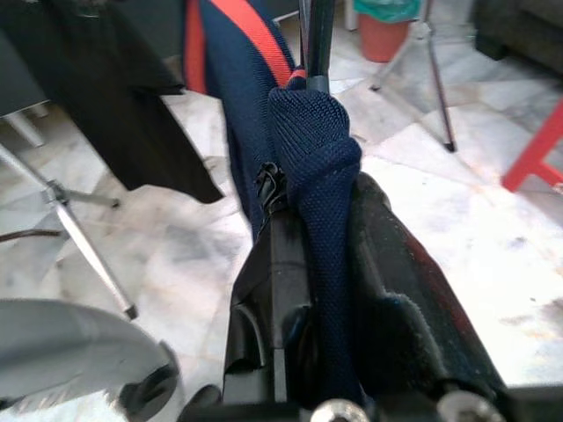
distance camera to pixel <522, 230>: 0.91 metres
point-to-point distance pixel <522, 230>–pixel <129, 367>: 0.95 metres
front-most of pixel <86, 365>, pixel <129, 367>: Pixel <86, 365>
